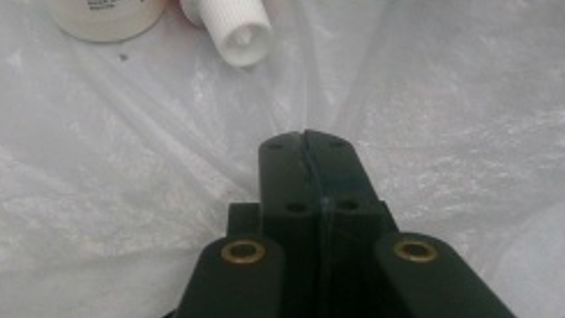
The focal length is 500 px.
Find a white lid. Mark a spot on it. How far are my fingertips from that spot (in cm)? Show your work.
Where the fingertips would meet: at (297, 188), depth ≈ 10.8 cm
White lid: at (231, 8), depth ≈ 11.2 cm
Forward = object depth − fingertip depth = 11.2 − 10.8 = 0.4 cm
Right of the fingertips ≈ -1.4 cm
Down from the fingertips ≈ -4.1 cm
Distance = √(forward² + right² + down²) = √(0.4² + (-1.4)² + (-4.1)²) = 4.4 cm
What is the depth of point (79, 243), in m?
0.102
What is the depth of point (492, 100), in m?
0.123
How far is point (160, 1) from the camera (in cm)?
12.4
